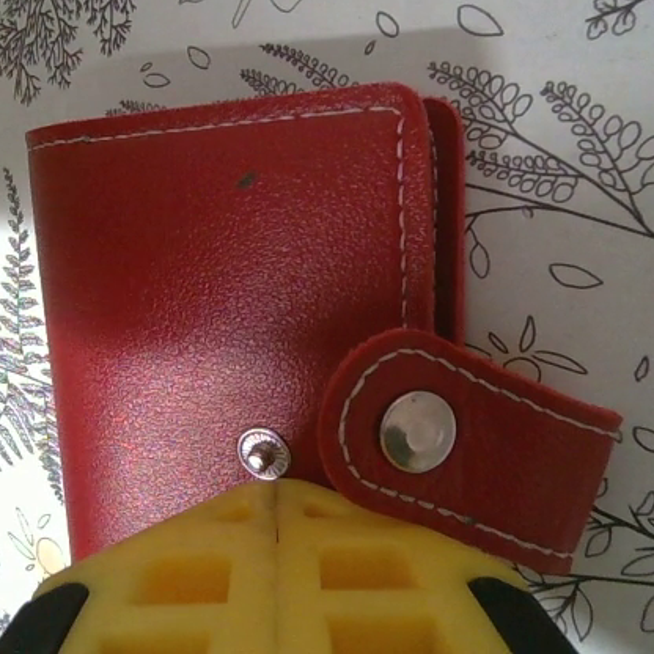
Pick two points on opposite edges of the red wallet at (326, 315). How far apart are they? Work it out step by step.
Actual span ≈ 5.0 cm
Edge pixels: (303, 95), (346, 495)
Apparent span = √((346 - 303)² + (495 - 95)²) = 402 px
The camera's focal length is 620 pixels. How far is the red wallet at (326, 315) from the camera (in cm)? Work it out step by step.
Depth = focal length · actual span / apparent span = 620 · 5.0 / 402 = 7.7 cm
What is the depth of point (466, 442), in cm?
7.2
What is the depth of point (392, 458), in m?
0.07
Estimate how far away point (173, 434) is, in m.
0.10
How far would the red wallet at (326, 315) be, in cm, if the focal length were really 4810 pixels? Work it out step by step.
Depth = focal length · actual span / apparent span = 4810 · 5.0 / 402 = 59.8 cm
